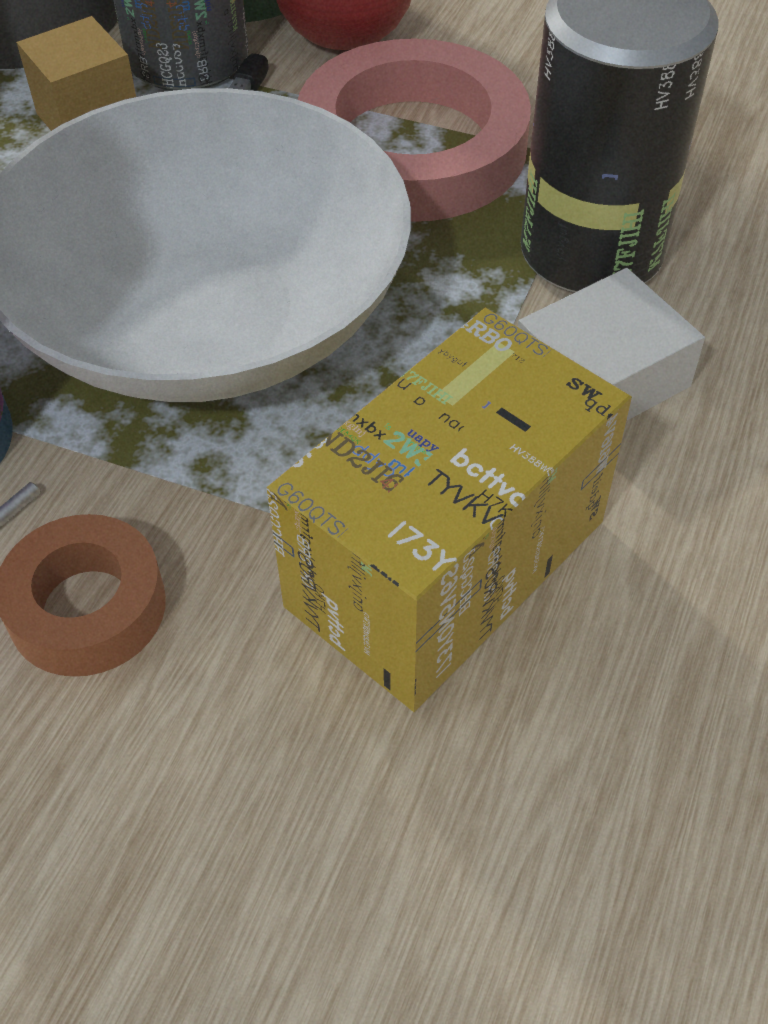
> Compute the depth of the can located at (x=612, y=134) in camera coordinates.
about 18in
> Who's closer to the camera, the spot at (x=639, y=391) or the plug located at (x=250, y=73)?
the spot at (x=639, y=391)
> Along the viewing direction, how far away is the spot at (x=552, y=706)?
about 17in
